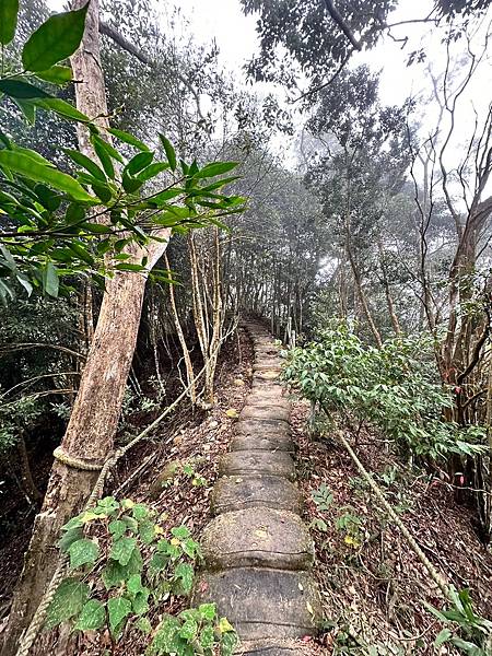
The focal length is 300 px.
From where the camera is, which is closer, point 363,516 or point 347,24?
point 363,516

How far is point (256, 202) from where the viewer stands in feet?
18.2

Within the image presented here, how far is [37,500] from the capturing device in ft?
11.9

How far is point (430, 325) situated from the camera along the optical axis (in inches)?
99.5

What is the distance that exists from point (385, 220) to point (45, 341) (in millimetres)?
7059

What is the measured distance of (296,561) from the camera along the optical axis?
130 centimetres

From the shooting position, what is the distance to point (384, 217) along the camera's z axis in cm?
700

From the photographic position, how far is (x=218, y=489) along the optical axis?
172cm

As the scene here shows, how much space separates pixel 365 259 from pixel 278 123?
102 inches

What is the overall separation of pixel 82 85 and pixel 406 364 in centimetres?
298

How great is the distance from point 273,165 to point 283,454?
200 inches

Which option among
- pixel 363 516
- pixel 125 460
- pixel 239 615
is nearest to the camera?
pixel 239 615

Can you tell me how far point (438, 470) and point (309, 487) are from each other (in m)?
1.05

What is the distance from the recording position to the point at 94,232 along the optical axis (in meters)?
0.45

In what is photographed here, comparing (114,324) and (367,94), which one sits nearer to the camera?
(114,324)

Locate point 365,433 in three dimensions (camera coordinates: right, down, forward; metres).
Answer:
(1.00, 0.88, 2.53)

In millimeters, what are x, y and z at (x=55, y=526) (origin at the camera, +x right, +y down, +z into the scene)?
(-1013, 1053, 1600)

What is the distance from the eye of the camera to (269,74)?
13.5 ft

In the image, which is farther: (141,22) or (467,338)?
(141,22)

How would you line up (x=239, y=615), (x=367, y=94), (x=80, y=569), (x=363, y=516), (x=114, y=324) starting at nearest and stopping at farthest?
1. (x=239, y=615)
2. (x=80, y=569)
3. (x=363, y=516)
4. (x=114, y=324)
5. (x=367, y=94)

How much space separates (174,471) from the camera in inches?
81.1

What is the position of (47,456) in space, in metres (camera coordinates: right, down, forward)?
(-2.83, 1.83, 4.30)

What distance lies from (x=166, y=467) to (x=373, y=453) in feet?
5.03
